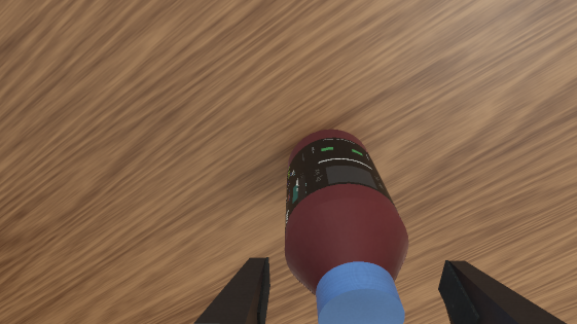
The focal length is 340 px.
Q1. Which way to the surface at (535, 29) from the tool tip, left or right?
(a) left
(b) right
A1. (b) right

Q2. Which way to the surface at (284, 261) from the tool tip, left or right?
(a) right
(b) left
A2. (b) left

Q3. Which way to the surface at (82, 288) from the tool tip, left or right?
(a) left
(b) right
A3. (a) left

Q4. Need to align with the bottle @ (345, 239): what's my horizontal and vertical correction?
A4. 0.4 centimetres to the left, 1.3 centimetres up

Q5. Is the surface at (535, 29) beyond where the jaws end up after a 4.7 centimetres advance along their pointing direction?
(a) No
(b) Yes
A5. (b) Yes

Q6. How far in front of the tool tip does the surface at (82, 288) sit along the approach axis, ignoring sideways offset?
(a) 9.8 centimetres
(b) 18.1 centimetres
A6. (a) 9.8 centimetres

